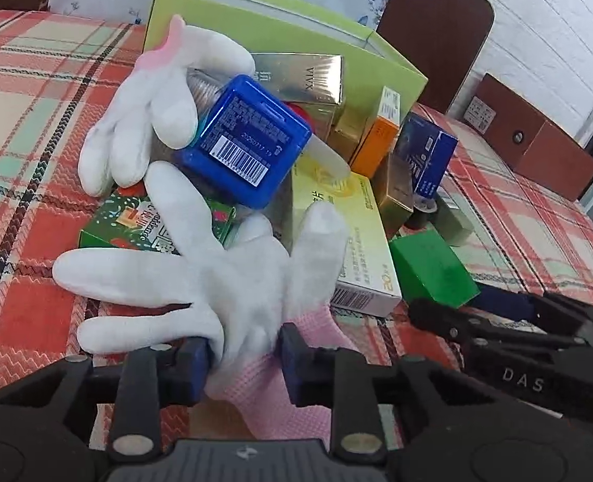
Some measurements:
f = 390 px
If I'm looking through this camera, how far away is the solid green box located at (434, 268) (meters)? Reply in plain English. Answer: Roughly 0.238 m from the viewpoint.
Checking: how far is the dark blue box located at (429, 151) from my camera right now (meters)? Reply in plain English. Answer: Looks like 0.300 m.
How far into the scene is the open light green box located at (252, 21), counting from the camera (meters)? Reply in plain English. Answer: Estimated at 0.288 m.
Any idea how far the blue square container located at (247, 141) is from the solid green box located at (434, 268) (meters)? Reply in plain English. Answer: Roughly 0.141 m in a straight line.
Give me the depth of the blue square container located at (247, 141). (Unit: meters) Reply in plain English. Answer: About 0.192 m.
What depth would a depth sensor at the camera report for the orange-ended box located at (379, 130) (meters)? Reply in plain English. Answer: Approximately 0.273 m.
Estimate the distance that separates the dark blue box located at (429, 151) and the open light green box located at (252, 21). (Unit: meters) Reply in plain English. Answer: Somewhere around 0.182 m.
